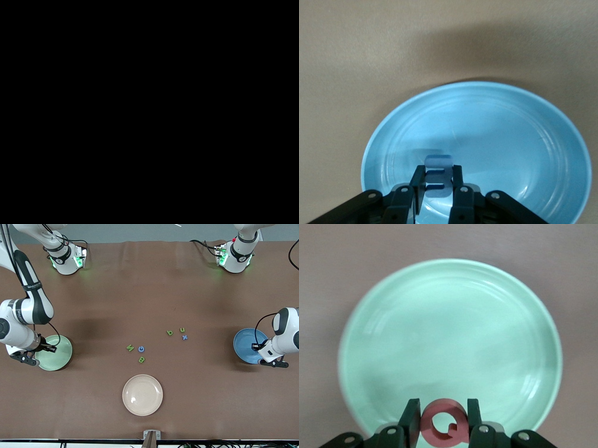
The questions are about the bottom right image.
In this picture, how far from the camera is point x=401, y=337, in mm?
222

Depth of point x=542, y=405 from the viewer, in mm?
216

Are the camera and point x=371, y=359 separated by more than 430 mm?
Nope

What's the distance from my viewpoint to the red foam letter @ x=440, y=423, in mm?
229

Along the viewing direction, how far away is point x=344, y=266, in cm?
21.1

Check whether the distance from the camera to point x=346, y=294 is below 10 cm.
Nope

